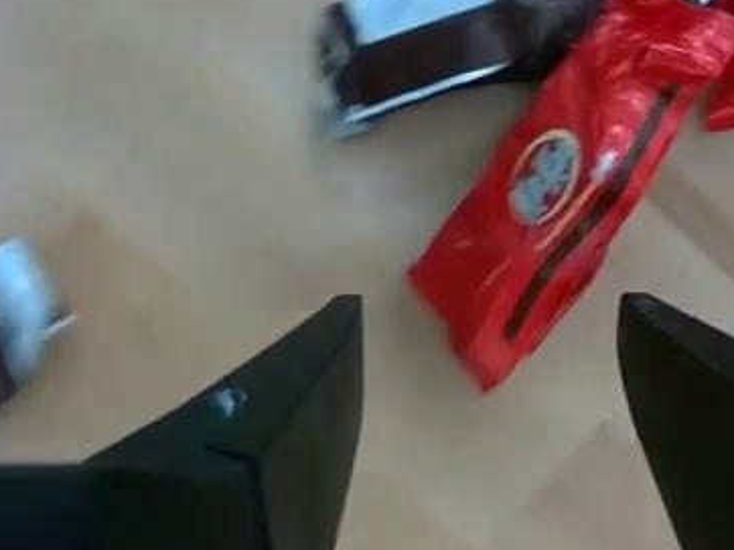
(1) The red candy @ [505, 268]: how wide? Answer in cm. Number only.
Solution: 2.9
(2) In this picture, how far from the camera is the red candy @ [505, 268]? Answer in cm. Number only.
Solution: 13.5
